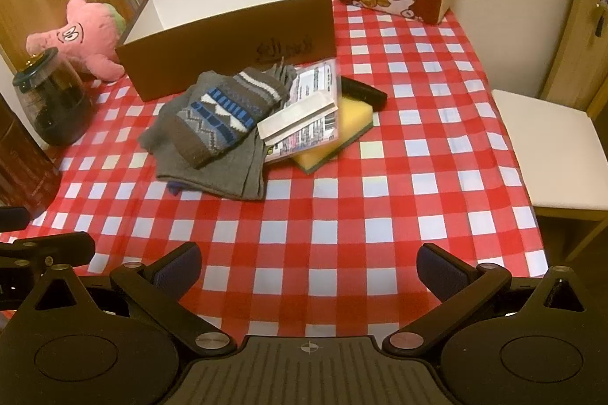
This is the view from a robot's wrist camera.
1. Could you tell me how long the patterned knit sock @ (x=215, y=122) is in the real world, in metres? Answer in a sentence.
Measured end to end, the patterned knit sock @ (x=215, y=122) is approximately 0.146 m.
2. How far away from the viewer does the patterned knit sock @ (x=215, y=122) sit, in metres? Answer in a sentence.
The camera is separated from the patterned knit sock @ (x=215, y=122) by 0.375 m.
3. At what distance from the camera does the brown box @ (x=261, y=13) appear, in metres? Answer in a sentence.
The camera sees the brown box @ (x=261, y=13) at a depth of 0.436 m.
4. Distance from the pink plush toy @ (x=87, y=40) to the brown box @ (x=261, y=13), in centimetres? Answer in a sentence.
Between the brown box @ (x=261, y=13) and the pink plush toy @ (x=87, y=40), the distance is 37.2 cm.
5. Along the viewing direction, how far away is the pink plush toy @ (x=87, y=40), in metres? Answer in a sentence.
The z-distance from the camera to the pink plush toy @ (x=87, y=40) is 0.507 m.
